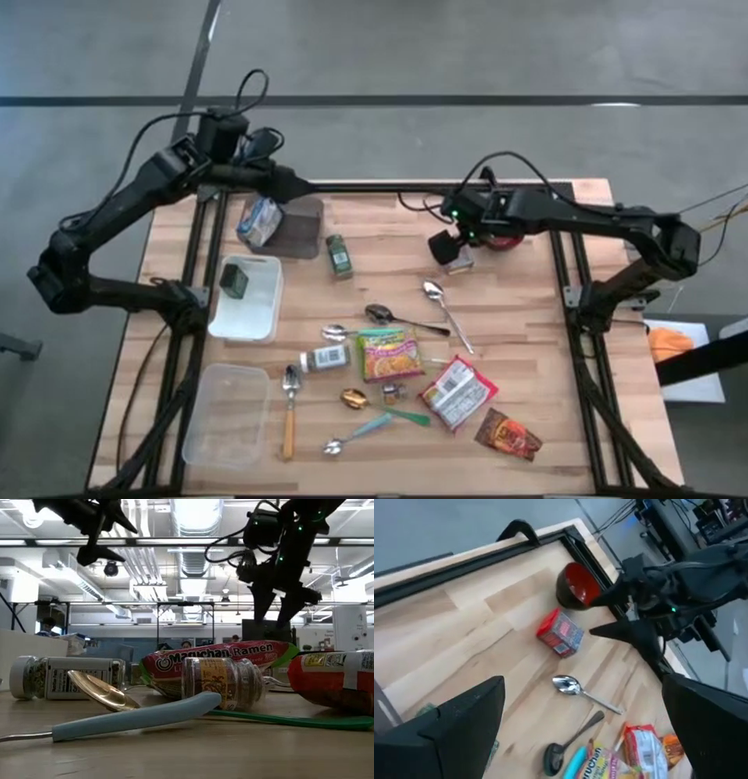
Camera distance of the spot at (597, 723), in m?
Roughly 0.526 metres.
Estimate the camera's range to the tin at (561, 631). [m]
I'd say 0.495 metres.
Checking: how far is the spot at (435, 582) from my camera right now, in m?
I'd estimate 0.400 metres.
is the spot at (400, 595) closer than 0.8 metres to the camera
Yes
